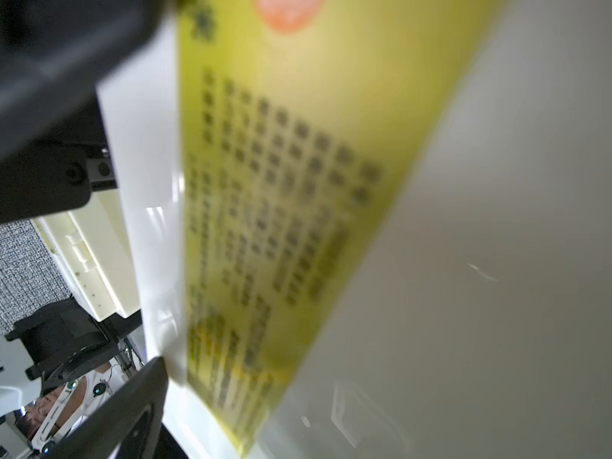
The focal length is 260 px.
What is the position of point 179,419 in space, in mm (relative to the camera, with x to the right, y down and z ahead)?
(-50, 69, 99)

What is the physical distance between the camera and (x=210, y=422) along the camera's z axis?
93mm

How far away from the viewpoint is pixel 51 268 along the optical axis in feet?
1.85

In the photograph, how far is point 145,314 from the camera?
88mm

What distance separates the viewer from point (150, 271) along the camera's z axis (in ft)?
0.26

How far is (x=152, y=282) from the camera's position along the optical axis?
3.18 inches

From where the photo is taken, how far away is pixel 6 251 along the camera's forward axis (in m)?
0.50

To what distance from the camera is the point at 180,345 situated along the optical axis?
0.09 m

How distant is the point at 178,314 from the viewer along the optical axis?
8.1 cm

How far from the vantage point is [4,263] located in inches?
19.91

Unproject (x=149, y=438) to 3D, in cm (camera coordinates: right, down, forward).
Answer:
(-4.9, 6.1, 7.8)
